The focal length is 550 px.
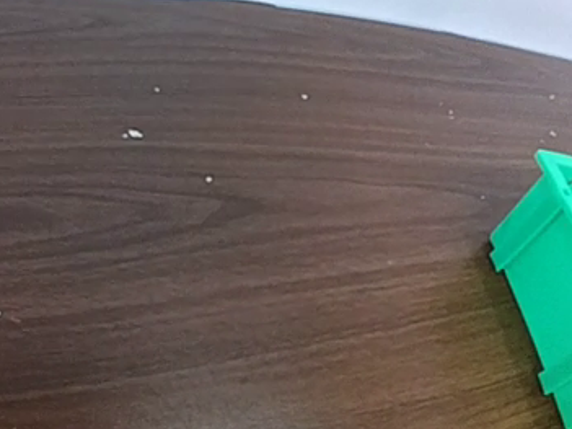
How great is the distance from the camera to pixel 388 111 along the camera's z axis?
429 mm

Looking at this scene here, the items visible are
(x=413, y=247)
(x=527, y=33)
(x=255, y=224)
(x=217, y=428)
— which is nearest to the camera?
(x=217, y=428)

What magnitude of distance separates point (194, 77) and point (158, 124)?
0.199ft

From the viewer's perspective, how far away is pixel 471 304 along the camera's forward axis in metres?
0.323

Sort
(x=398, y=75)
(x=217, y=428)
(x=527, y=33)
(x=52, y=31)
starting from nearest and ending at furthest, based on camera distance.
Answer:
(x=217, y=428), (x=52, y=31), (x=398, y=75), (x=527, y=33)

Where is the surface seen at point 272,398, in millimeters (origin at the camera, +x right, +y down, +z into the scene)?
(-6, 85, 245)

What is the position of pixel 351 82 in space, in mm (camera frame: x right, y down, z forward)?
(53, -108, 439)

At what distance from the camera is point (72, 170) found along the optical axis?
29.1cm

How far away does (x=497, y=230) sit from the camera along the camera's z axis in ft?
1.170

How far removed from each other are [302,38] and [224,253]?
250mm

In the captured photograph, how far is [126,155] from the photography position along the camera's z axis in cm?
31.1

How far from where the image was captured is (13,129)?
295mm

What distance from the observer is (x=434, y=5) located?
58.2cm

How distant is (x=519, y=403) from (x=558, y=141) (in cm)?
32.1

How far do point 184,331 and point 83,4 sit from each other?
29.1 centimetres

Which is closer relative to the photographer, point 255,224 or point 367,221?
point 255,224

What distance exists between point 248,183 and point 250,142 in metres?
0.037

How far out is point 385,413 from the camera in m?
0.257

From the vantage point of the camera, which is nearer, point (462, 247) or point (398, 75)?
point (462, 247)

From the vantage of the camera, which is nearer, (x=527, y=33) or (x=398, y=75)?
(x=398, y=75)

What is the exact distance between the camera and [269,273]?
0.290 meters

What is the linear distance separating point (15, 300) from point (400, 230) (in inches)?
9.04

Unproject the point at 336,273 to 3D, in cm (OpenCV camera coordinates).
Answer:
(2.8, 3.3, 30.5)
